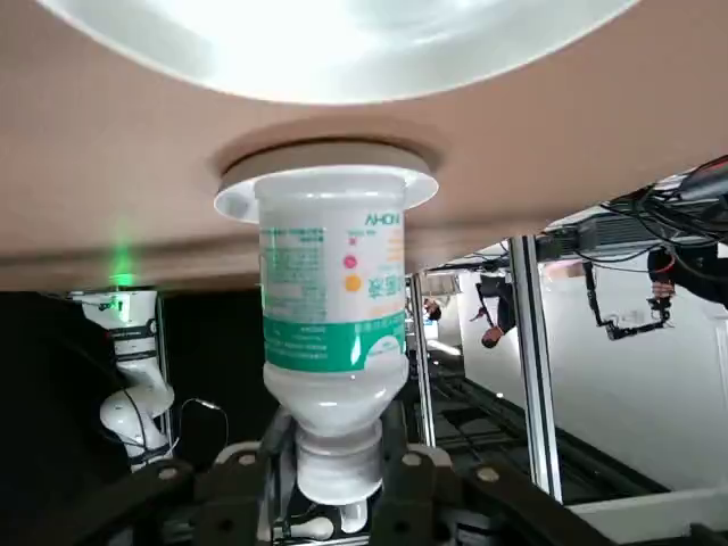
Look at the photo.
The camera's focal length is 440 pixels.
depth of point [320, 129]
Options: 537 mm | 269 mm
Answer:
269 mm
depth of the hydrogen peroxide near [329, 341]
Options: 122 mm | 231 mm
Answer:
122 mm
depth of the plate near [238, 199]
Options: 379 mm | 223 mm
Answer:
379 mm
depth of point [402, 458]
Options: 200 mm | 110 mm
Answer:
110 mm
